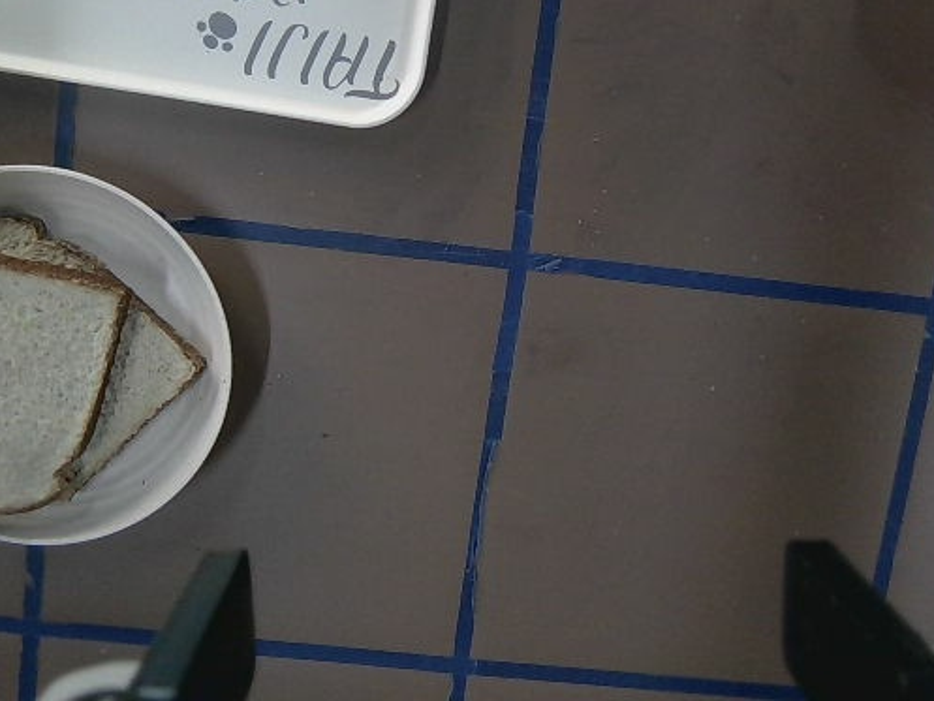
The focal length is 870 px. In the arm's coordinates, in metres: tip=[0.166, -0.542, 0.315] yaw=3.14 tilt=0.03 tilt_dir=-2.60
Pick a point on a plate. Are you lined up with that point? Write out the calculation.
Plate: at (87, 211)
Spot straight below the gripper: (455, 312)
Gap right in the picture ~ -0.191 m
Gap up in the picture ~ 0.059 m
Picture right, in the arm's axes = (cos(yaw), sin(yaw)) = (cos(3.14), sin(3.14)) = (-1.000, 0.002)
Picture up, in the arm's axes = (-sin(yaw), cos(yaw)) = (-0.002, -1.000)
Move = gap right * picture right + gap up * picture up = -0.191 * (-1.000, 0.002) + 0.059 * (-0.002, -1.000) = (0.191, -0.059) m
New position = tip + move = (0.166, -0.542) + (0.191, -0.059) = (0.357, -0.601) m
Length of the move = sqrt(0.191**2 + (-0.059)**2) = 0.200 m
Lined up (within 0.02 m)? 0.200 >= 0.02, so no
